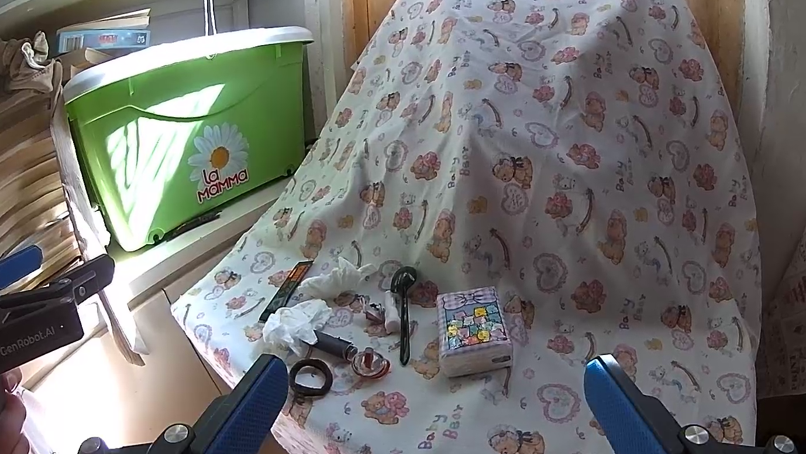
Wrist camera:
Prompt: How must the black spoon at [406, 310] translate in the camera frame (left/right, up/down, forward/back) to arrive where the dark tube at [336, 342] is?
A) left: 6 cm / down: 2 cm / back: 4 cm
B) right: 6 cm / up: 2 cm / back: 4 cm
C) left: 6 cm / up: 2 cm / back: 4 cm
D) right: 6 cm / down: 2 cm / back: 4 cm
Response: A

Prompt: Along the horizontal axis of the image, is the black sachet at [286, 293] left or right of the tissue pack at [473, 331]?
A) left
B) right
Response: A

Prompt: Is the tissue pack at [473, 331] wider than 3 cm in width?
A) No
B) Yes
Response: B

